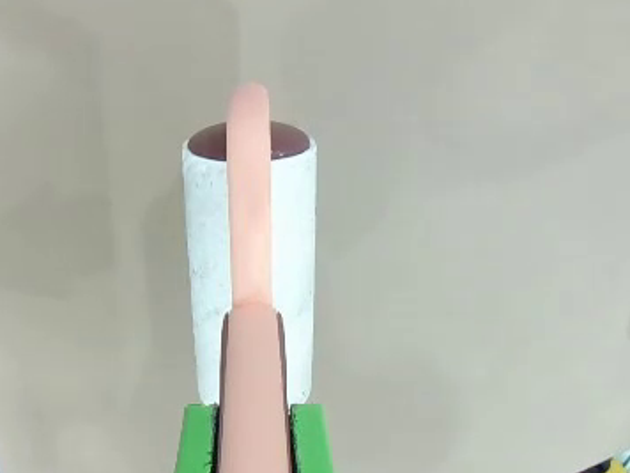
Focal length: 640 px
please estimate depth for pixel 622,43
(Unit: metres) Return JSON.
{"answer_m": 0.365}
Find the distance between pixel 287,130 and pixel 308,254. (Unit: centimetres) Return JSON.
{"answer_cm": 4.0}
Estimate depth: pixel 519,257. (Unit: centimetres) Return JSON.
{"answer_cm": 39.5}
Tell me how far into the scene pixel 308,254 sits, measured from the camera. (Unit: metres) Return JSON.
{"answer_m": 0.205}
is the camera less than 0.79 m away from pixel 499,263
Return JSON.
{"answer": true}
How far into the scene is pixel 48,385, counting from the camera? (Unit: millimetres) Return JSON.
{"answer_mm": 299}
